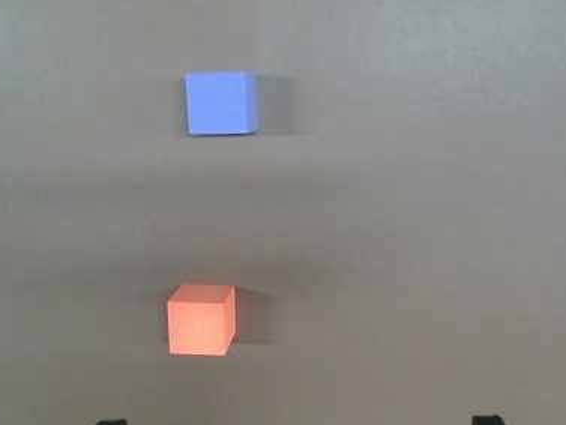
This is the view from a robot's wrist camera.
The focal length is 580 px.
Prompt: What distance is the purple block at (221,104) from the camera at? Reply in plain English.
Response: The depth of the purple block at (221,104) is 57.8 centimetres.

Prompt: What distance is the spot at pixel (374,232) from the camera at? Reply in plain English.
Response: The depth of the spot at pixel (374,232) is 64.7 centimetres.

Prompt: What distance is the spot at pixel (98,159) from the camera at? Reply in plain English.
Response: The depth of the spot at pixel (98,159) is 67.5 centimetres.

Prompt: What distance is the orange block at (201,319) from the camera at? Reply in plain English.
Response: The depth of the orange block at (201,319) is 63.8 centimetres.

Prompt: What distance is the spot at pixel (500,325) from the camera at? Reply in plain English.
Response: The depth of the spot at pixel (500,325) is 65.0 centimetres.

